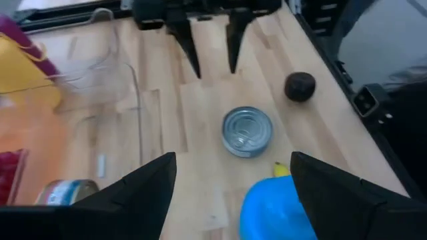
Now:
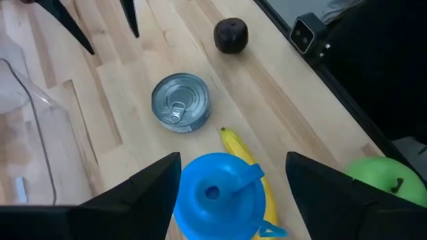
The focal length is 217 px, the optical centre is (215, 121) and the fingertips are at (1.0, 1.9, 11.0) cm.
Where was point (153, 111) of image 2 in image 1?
[222, 132]
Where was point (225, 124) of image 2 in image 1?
[279, 159]
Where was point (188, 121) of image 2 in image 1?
[249, 148]
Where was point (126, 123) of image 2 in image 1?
[194, 136]
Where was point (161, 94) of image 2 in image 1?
[232, 120]
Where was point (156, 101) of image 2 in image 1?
[226, 125]
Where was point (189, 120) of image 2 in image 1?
[250, 147]
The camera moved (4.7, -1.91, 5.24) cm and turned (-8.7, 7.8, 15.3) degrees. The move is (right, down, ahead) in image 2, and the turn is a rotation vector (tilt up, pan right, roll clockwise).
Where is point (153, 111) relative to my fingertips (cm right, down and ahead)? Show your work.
Match in image 1: (222, 132)
Lens distortion: small
Corrected for the turn = (222, 132) rotated by (8.7, -7.8, -15.3) degrees = (191, 101)
Disparity in x = 191 − 153 = 38 px
Pixels from centre = 191 − 215 = -24 px
Depth = (focal length × move right − pixels from centre × move ahead) ÷ disparity = (217 × 4.7 − (-24) × 5.24) ÷ 38 = (1019.9 − (-125.76)) ÷ 38 = 1145.66 ÷ 38 = 30.1 cm
Right of the camera = (x − centre x) × depth ÷ focal length = (153 − 215) × 30.1 ÷ 217 = -8.6 cm
Down from the camera = (y − centre y) × depth ÷ focal length = (111 − 121) × 30.1 ÷ 217 = -1.4 cm
From the fingertips = (right, down, depth) − fingertips = (-8.6, -1.4, 30.1) − (1.0, 1.9, 11.0) = (-9.6, -3.3, 19.1) cm
Is that point where the fingertips would close? no
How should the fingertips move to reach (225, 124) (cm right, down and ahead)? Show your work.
Match in image 1: (279, 159)
Lens distortion: small
Corrected for the turn = (279, 159) rotated by (8.7, -7.8, -15.3) degrees = (251, 112)
Disparity in x = 251 − 225 = 26 px
Pixels from centre = 251 − 215 = 36 px
Depth = (focal length × move right − pixels from centre × move ahead) ÷ disparity = (217 × 4.7 − 36 × 5.24) ÷ 26 = (1019.9 − 188.64) ÷ 26 = 831.26 ÷ 26 = 32.0 cm
Right of the camera = (x − centre x) × depth ÷ focal length = (225 − 215) × 32.0 ÷ 217 = 1.5 cm
Down from the camera = (y − centre y) × depth ÷ focal length = (124 − 121) × 32.0 ÷ 217 = 0.4 cm
From the fingertips = (right, down, depth) − fingertips = (1.5, 0.4, 32.0) − (1.0, 1.9, 11.0) = (0.5, -1.5, 21.0) cm
Is that point where the fingertips would close? no
